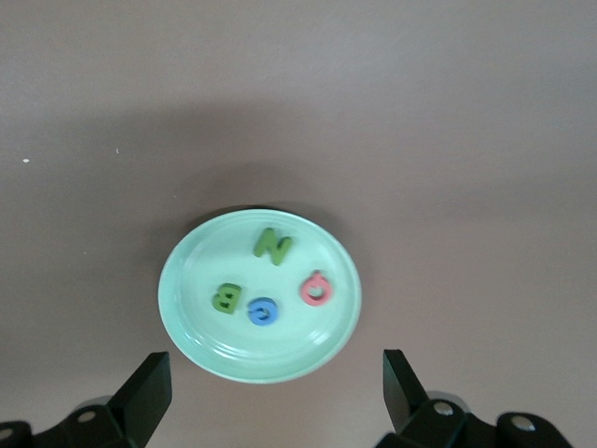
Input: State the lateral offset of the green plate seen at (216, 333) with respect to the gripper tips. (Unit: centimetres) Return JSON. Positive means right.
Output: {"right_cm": -7.7}
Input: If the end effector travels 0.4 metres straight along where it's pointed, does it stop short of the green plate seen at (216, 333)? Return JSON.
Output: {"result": false}
